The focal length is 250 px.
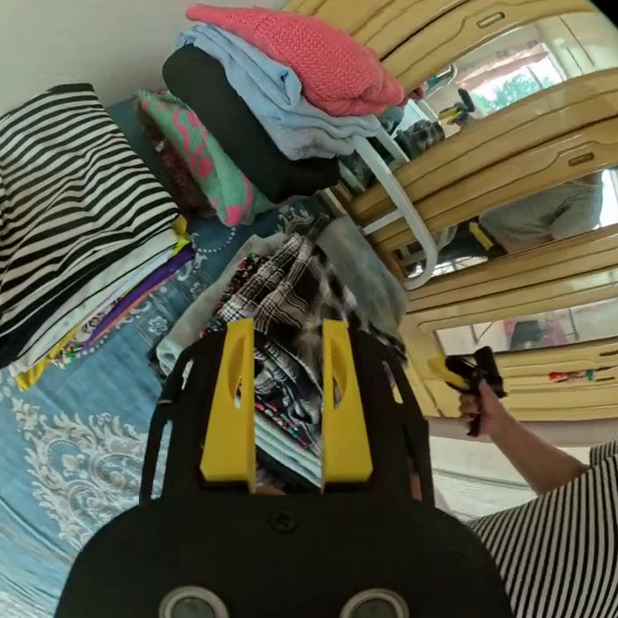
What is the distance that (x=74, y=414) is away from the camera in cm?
38.6

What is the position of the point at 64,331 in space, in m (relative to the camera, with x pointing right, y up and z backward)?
(-0.388, -0.026, -0.276)

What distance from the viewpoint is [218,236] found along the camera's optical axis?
0.65m

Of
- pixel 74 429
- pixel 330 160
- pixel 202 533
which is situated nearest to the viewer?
pixel 202 533

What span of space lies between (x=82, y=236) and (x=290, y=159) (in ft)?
1.35

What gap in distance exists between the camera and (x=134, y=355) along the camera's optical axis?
1.625 feet

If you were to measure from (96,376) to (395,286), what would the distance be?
96.5 cm

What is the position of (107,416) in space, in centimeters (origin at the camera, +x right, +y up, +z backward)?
(-47.7, -24.6, -43.2)

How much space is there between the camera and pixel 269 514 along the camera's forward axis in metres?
0.04

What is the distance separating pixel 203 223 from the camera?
63.0cm

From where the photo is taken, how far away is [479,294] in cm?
91.6

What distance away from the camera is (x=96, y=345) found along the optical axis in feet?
1.46

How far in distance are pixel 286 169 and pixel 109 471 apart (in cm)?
82.2

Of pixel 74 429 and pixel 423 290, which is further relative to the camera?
pixel 423 290

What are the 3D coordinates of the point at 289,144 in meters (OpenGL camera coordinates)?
(-0.031, 0.319, -0.428)

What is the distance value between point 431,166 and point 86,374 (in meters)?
1.16

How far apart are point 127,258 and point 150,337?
0.27m

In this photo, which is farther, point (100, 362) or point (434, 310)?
point (434, 310)

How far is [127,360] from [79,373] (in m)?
0.13

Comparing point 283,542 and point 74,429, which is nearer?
point 283,542

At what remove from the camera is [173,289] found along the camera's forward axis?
56.7 cm

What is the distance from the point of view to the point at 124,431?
1.468 feet

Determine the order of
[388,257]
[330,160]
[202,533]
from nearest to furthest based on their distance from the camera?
[202,533] → [330,160] → [388,257]
